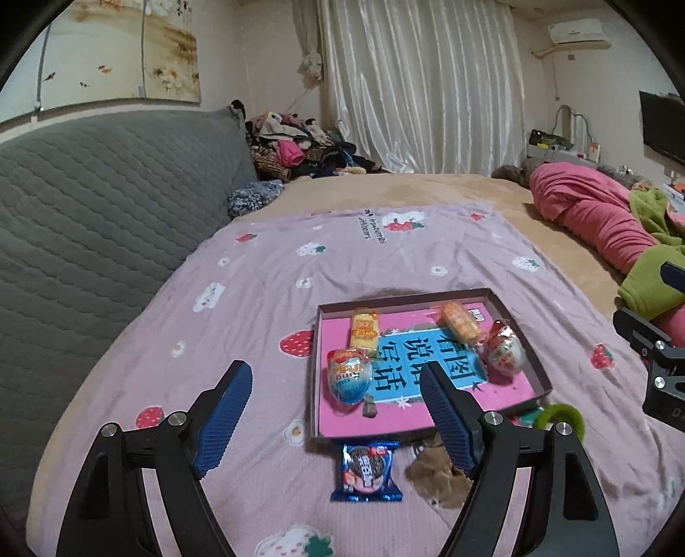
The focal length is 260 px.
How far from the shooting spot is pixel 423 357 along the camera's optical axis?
353mm

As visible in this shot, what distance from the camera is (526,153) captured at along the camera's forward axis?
2.170 m

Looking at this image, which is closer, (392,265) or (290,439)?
(290,439)

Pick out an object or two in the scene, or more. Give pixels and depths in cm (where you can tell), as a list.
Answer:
- shallow box tray [403,301]: 43.3 cm
- brown fuzzy hair tie [433,476]
- blue cookie packet [368,474]: 21.8 cm
- strawberry-print blanket [257,274]: 57.4 cm
- blue foil egg [349,377]: 29.3 cm
- red-silver foil egg [503,349]: 28.7 cm

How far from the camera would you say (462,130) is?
2.102m

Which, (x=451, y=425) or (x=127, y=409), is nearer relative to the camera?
(x=451, y=425)

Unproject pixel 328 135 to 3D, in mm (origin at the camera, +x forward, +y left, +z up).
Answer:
(1887, 84, 1288)

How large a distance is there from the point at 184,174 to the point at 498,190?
1423 mm

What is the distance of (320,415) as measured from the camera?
298mm

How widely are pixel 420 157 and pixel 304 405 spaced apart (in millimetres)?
2545

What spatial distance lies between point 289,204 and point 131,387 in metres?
0.959

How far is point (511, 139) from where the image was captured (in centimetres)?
213.3

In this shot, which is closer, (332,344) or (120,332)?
(332,344)

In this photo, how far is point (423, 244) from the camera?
61.3 centimetres

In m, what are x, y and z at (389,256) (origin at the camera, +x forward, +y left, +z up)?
(0.580, -0.114, 0.084)

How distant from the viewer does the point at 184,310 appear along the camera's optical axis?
487mm

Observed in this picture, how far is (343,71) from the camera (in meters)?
1.802

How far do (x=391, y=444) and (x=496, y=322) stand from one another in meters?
0.214
